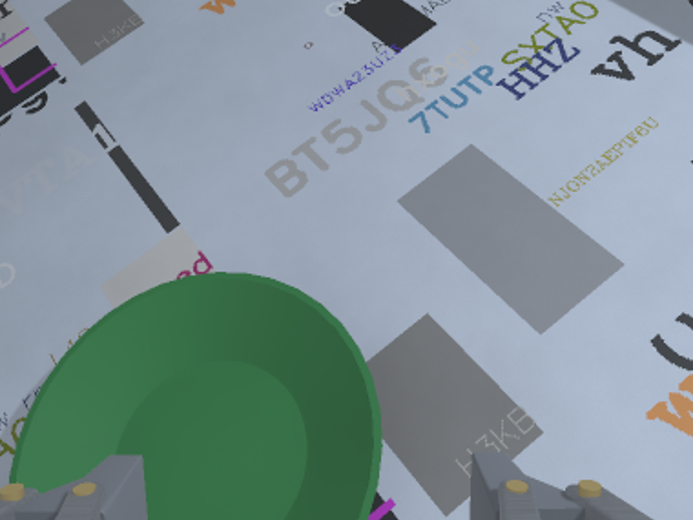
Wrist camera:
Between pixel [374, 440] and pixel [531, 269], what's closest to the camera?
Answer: Pixel [374, 440]
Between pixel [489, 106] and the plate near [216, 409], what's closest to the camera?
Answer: The plate near [216, 409]
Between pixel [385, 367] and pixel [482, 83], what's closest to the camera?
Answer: Pixel [385, 367]
